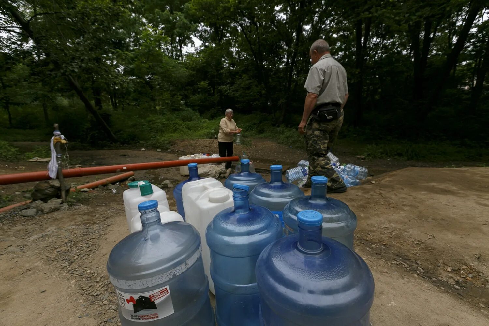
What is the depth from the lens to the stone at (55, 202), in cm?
341.2
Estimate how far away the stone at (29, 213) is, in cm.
316.8
